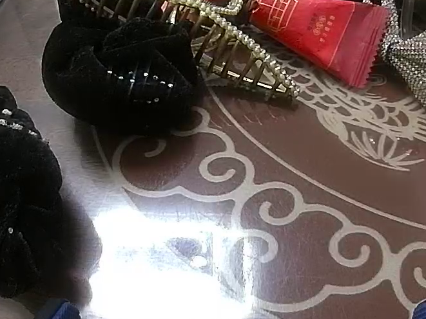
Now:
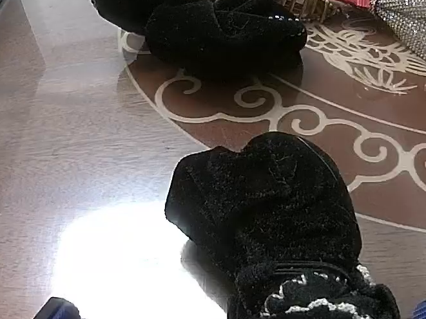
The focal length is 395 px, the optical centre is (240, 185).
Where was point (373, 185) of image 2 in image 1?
[343, 299]
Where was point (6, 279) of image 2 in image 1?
out of view
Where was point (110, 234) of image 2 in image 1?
out of view
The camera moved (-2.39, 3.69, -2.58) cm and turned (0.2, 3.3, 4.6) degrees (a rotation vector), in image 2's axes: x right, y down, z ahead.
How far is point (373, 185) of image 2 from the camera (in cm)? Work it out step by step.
In image 1: (343, 299)
Lens distortion: too large to triangulate
Depth by eye: about 15.6 cm
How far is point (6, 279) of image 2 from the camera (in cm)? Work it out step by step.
In image 1: out of view, so can't triangulate
Depth by eye: about 13.1 cm
